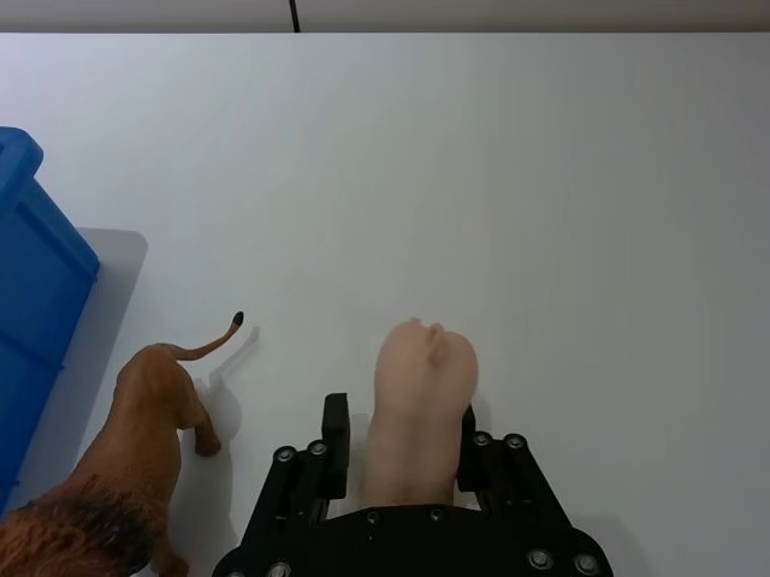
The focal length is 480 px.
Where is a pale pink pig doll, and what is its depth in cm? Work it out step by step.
Position in the image: (426, 373)
Edges: (374, 411), (461, 421)
Size in pixels = √((461 - 374)² + (421 - 411)²) = 88 px
Physical size ≈ 2.7 cm
Depth = focal length × physical size / size in pixels = 480 × 2.7 / 88 = 14.7 cm
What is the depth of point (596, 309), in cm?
21.6
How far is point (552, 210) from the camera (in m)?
0.251
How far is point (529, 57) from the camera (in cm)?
33.3
